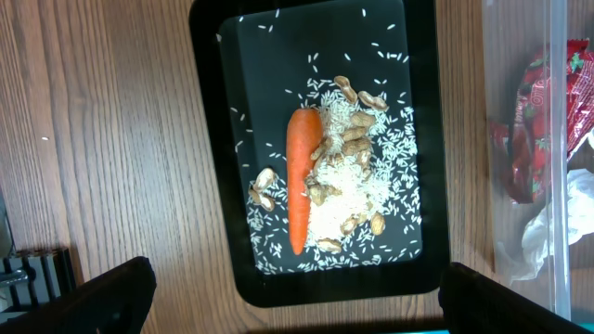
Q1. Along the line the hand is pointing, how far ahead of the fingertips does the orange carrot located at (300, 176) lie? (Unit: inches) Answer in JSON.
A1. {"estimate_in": 6.4}

